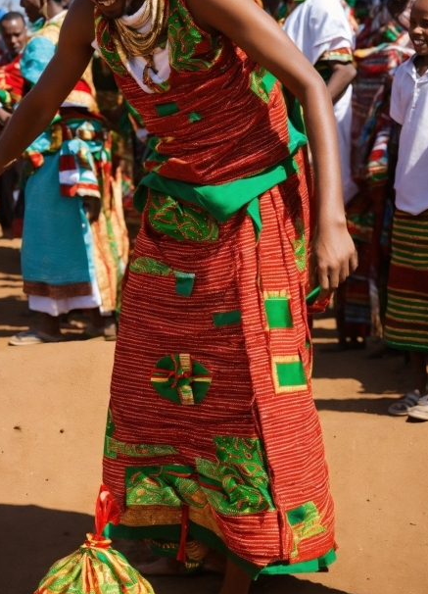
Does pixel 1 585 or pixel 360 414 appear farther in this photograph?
pixel 360 414

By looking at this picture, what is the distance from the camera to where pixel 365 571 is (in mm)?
3705

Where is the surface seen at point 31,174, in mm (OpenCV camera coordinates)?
(-1224, -819, 6674)

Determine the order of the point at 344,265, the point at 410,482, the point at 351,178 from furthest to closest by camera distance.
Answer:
the point at 351,178 > the point at 410,482 > the point at 344,265

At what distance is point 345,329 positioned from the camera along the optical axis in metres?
6.77

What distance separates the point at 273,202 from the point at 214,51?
54cm

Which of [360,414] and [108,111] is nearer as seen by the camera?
[360,414]

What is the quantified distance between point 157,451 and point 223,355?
17.2 inches

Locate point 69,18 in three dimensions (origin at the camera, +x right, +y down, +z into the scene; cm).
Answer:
(-49, -94, 334)

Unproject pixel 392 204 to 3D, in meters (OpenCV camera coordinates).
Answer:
(1.12, -0.58, 6.30)

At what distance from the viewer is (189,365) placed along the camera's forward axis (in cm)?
330

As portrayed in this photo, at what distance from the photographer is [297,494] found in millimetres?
3242

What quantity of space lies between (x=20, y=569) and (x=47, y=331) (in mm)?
3162

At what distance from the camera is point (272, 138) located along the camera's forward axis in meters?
3.23

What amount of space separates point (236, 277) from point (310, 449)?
0.63 m

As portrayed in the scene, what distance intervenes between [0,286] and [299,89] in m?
6.71

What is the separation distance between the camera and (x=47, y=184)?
6594 millimetres

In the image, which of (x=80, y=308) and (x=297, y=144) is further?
(x=80, y=308)

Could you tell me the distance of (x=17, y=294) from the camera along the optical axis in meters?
8.94

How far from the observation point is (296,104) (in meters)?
3.43

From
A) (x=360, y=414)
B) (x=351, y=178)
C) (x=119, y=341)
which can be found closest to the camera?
(x=119, y=341)

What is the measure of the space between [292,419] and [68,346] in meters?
2.84

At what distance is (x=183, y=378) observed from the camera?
3.30 metres
